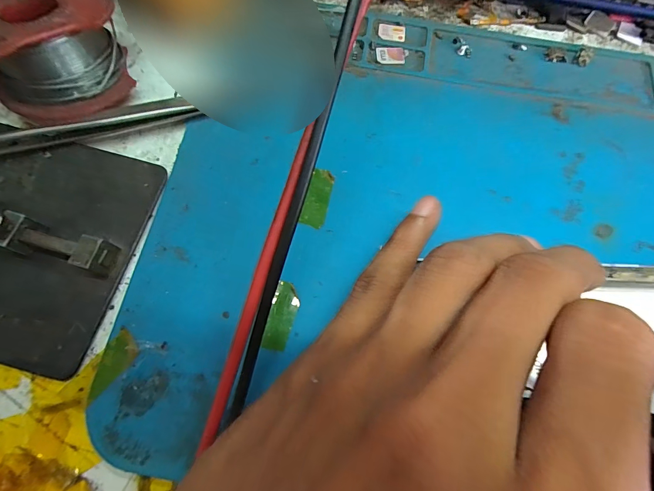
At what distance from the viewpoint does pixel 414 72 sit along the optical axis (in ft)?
0.492

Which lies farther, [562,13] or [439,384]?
[562,13]

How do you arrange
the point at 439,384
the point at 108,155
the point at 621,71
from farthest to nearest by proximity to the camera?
the point at 621,71, the point at 108,155, the point at 439,384

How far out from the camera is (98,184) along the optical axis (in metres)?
0.126

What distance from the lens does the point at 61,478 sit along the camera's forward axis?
0.100m

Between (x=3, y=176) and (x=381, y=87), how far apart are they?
149 millimetres

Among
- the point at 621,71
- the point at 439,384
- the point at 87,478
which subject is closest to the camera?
the point at 439,384

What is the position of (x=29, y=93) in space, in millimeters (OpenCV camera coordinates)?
(-109, -56, 125)

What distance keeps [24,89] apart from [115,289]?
81 mm

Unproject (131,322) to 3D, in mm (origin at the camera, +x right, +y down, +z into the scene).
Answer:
(-64, 25, 112)

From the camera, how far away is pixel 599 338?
0.198ft

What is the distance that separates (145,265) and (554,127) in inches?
6.74

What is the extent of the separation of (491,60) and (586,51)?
0.044m

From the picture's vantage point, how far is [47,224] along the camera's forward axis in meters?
0.115

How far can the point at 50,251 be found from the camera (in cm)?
11.1

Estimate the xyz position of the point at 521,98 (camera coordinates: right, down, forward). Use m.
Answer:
(0.084, -0.064, 0.148)

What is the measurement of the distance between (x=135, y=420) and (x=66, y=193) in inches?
3.33

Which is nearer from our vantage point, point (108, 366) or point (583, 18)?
point (108, 366)

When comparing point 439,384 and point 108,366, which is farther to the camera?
point 108,366

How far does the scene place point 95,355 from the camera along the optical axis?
10.9 centimetres

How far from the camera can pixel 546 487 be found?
4.9cm

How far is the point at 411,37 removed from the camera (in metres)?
0.157

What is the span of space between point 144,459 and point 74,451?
2.2cm
